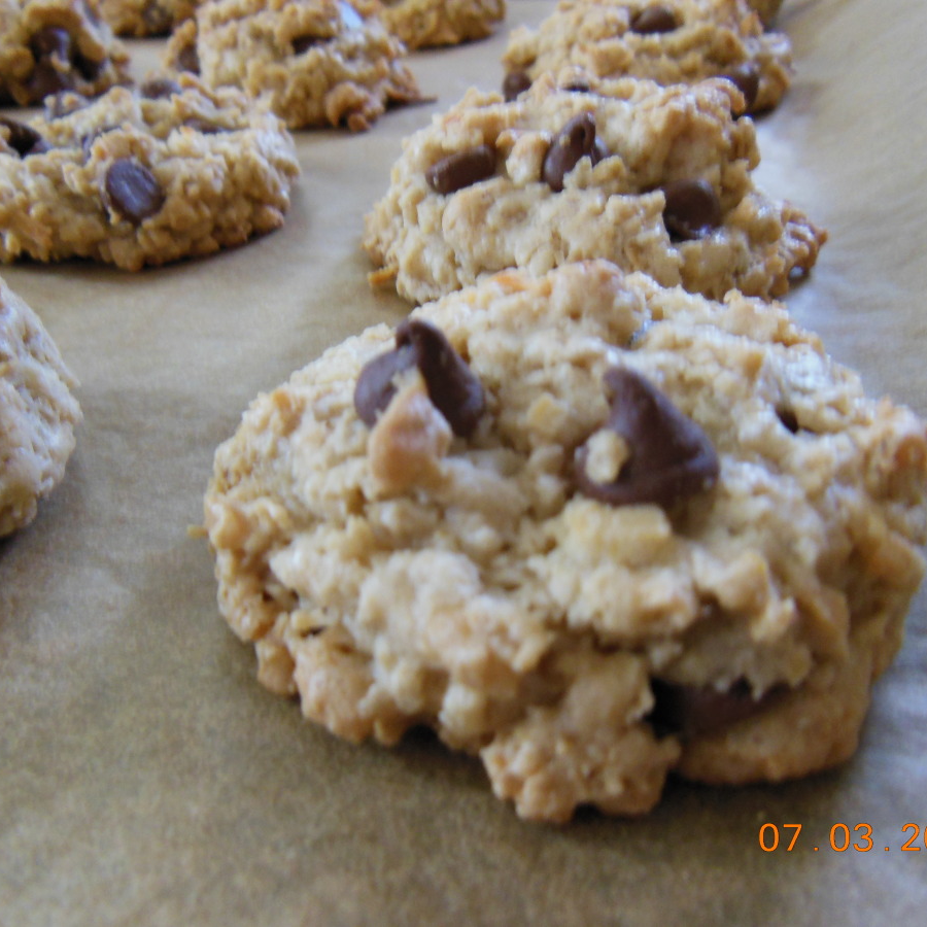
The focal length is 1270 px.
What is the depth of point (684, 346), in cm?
11.5
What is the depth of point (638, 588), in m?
0.09
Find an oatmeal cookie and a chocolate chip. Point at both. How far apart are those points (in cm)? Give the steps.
Oatmeal cookie: at (579, 538), depth ≈ 9.9 cm
Chocolate chip: at (651, 447), depth ≈ 9.8 cm
Gap in the image plane ≈ 0.9 cm
Depth gap = 9.9 - 9.8 = 0.1 cm
Total distance = √(gap in the image plane² + depth gap²) = √(0.9² + 0.1²) = 0.9 cm
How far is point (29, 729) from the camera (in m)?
0.11
